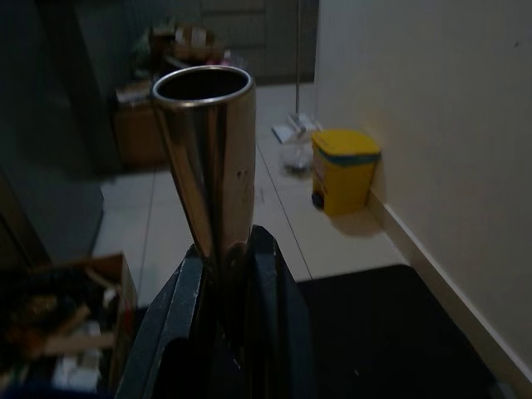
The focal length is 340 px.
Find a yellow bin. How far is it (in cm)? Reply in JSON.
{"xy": [333, 183], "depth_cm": 121.9}
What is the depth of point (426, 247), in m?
1.023
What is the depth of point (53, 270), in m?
0.849
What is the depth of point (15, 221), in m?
0.820
